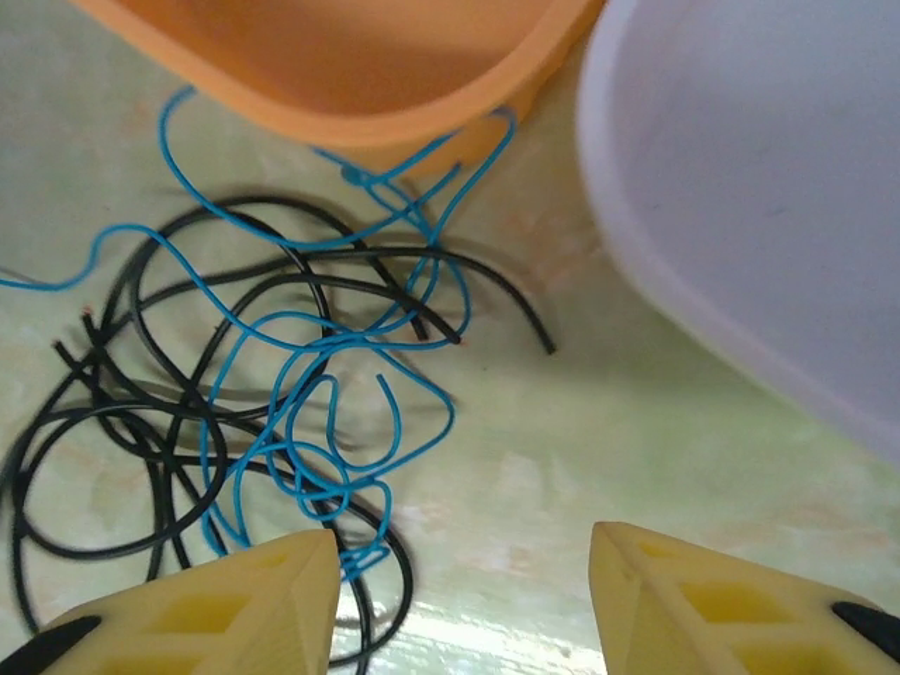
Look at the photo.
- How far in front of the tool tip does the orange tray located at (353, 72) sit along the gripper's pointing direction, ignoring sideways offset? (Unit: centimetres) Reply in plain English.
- Approximately 12.5 cm.
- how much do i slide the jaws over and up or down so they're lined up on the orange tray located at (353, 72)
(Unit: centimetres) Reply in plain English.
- That's 3.4 cm to the left and 7.6 cm up.
